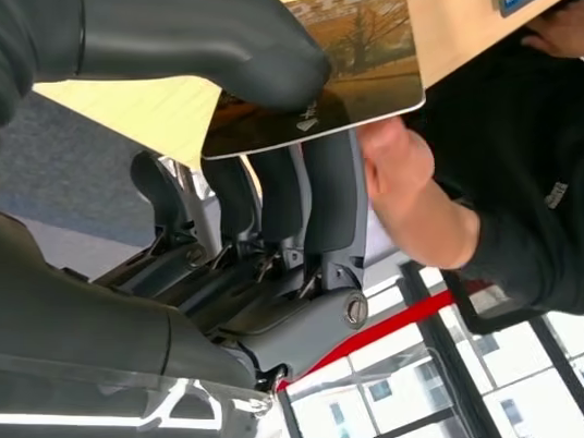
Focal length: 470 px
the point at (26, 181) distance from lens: 118.9 cm.
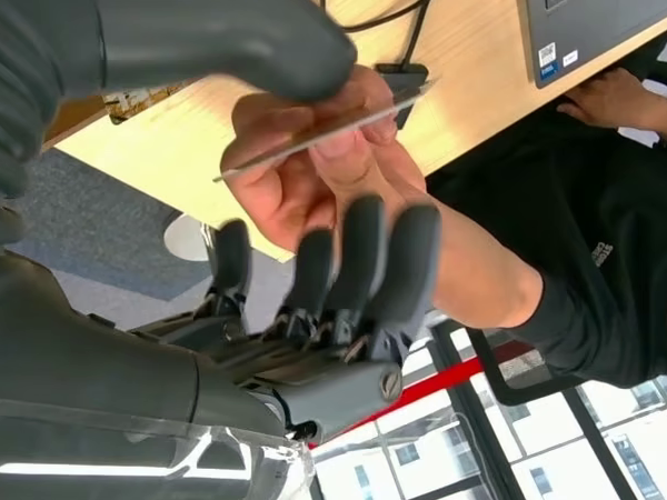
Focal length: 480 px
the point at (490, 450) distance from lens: 213.9 cm.
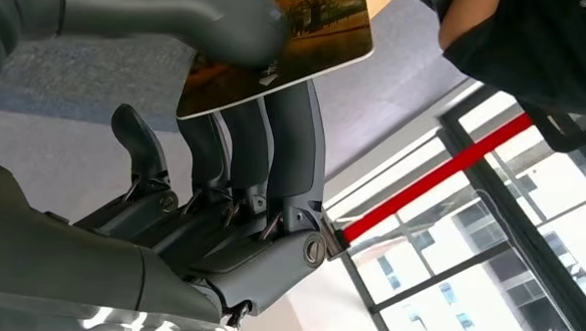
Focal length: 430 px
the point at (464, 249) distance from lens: 247.1 cm.
